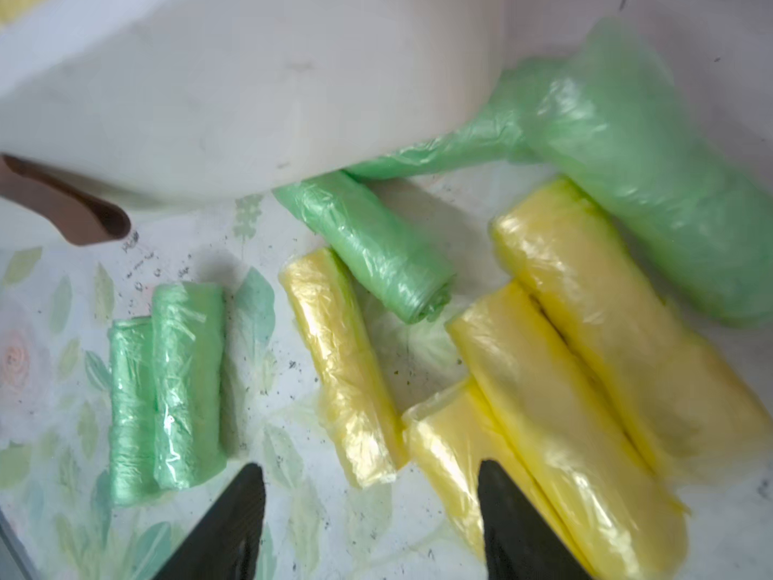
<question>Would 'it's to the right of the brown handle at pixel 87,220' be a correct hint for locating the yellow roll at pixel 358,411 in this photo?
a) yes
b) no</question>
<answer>a</answer>
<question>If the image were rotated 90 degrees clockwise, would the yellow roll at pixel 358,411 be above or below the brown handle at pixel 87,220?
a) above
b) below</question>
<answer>b</answer>
